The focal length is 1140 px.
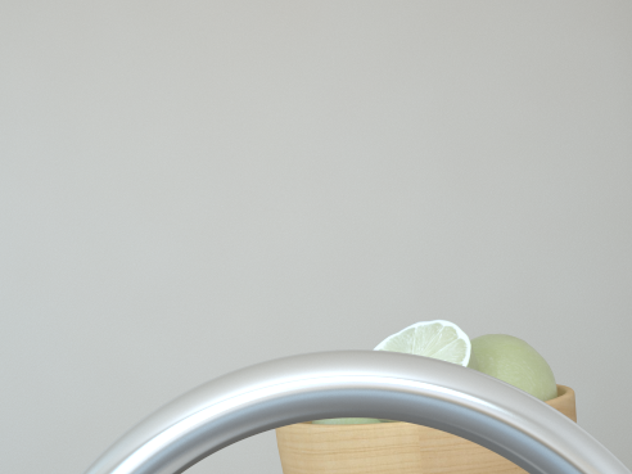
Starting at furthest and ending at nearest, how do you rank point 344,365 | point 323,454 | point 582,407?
point 582,407 > point 323,454 > point 344,365

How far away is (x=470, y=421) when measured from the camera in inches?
8.9

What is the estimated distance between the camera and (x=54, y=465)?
3377 millimetres

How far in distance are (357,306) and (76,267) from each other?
839mm

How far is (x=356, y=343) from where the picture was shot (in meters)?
3.34

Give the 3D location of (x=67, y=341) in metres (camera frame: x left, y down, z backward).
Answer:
(0.73, 0.30, -3.39)

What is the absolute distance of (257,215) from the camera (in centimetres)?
337

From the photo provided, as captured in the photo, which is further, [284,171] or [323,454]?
[284,171]

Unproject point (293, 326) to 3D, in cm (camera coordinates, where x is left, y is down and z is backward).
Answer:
(7, 26, -335)

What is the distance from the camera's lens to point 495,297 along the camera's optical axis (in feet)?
10.9

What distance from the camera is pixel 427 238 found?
3343mm

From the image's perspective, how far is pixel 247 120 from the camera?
3384 mm

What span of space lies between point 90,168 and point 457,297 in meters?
1.15

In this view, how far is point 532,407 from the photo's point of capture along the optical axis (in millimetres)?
226

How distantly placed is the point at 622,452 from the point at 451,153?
0.99 meters

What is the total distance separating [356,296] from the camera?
132 inches

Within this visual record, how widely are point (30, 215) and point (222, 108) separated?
0.65 m

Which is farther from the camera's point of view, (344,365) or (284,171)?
(284,171)

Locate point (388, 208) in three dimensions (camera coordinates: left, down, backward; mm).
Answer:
(-214, -84, -3353)

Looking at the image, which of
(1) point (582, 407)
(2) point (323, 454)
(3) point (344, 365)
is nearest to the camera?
(3) point (344, 365)

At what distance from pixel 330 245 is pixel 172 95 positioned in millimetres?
654

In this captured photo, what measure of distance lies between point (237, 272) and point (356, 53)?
0.74m

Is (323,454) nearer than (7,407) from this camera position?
Yes
